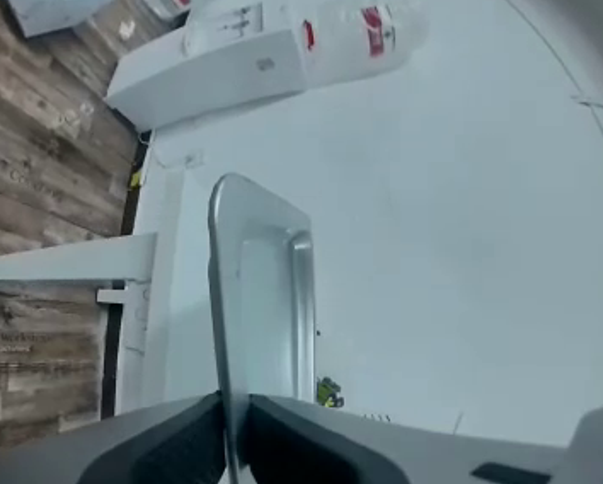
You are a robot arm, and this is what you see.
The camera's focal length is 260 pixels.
Tell me the distance from the viewpoint to the spot at [251, 418]. (in m) No need to be exact.
0.09
dist the spot at [251, 418] to the spot at [179, 191] in m? No need to be exact.
0.20
Guess how far the spot at [145, 432] is from the lens. (in m) No need to be exact.
0.06
Say how far the spot at [145, 432] is from the spot at [36, 316]. (in m) No need to be exact.
0.90
In terms of distance from the camera, does the spot at [223, 355] exceed the spot at [36, 316]? True or false?
false
Compute the depth of the spot at [401, 457] in camera coordinates. (in m) No need to be exact.
0.06
